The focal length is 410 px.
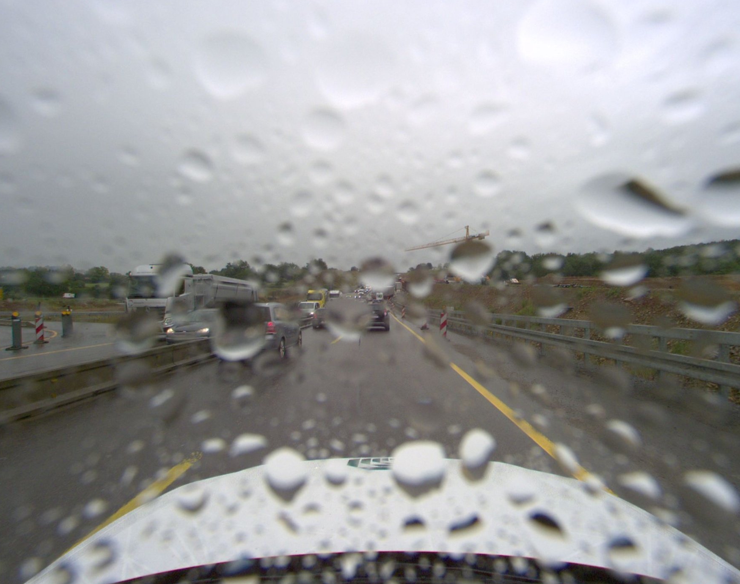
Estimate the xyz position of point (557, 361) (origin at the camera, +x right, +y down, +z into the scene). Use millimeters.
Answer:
(5121, 1881, 11090)

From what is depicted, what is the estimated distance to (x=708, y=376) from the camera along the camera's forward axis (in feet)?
18.7

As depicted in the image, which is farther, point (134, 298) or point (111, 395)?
point (134, 298)

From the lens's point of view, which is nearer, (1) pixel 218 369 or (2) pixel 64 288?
(1) pixel 218 369

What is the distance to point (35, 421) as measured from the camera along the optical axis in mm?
5935

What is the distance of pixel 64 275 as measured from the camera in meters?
19.4

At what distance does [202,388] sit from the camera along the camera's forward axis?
12001 millimetres

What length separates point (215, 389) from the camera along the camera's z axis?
10.2m

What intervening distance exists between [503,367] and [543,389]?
249 centimetres

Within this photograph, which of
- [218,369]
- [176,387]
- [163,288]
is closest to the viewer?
[218,369]

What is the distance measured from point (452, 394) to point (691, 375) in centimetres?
1121

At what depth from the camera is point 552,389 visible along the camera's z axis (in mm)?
7267

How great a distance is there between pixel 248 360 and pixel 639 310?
17628mm

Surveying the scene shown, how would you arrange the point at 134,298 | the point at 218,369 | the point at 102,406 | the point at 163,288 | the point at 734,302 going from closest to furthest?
the point at 102,406
the point at 218,369
the point at 734,302
the point at 134,298
the point at 163,288

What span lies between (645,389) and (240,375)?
871cm

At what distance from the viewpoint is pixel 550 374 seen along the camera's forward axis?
8.79 meters

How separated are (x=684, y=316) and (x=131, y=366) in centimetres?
1904

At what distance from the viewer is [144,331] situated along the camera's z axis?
18587 mm

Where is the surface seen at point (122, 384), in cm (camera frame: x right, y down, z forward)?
(-464, 172, 769)

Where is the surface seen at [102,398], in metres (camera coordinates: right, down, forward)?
(-4.64, 1.82, 7.12)

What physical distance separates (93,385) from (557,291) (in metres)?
30.4

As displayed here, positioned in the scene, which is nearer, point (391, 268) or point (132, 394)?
point (132, 394)

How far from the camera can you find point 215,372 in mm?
10090
